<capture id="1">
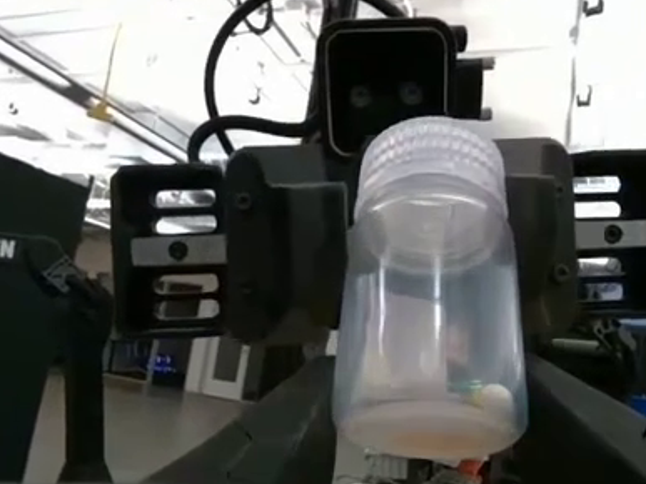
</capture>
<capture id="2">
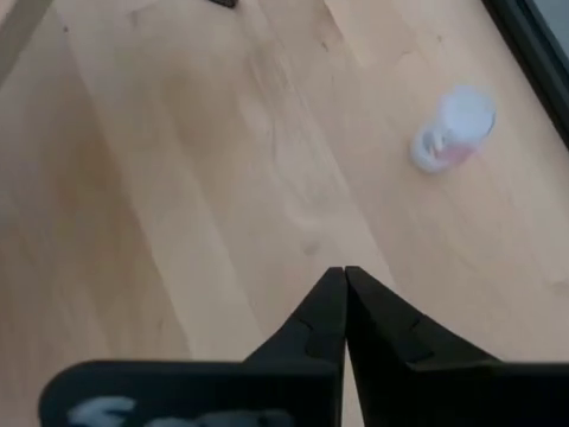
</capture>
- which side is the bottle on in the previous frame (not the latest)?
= right
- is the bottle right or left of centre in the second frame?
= right
